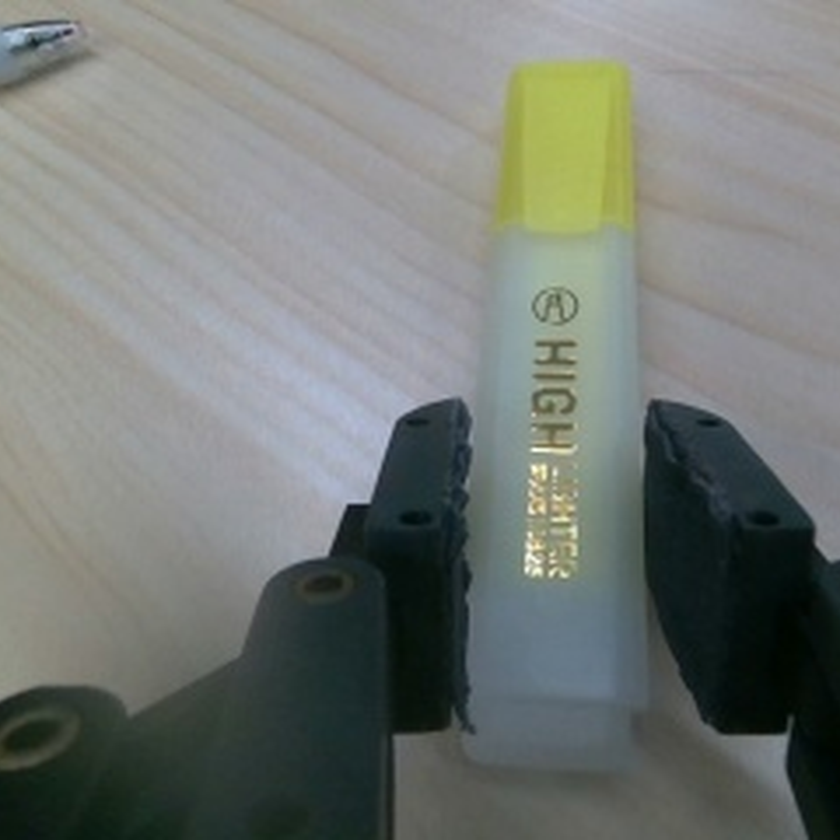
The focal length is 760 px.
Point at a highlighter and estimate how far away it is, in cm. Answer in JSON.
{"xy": [558, 677], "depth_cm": 8.3}
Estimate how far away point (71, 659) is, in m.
0.114
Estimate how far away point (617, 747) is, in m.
0.088
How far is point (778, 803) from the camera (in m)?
0.098
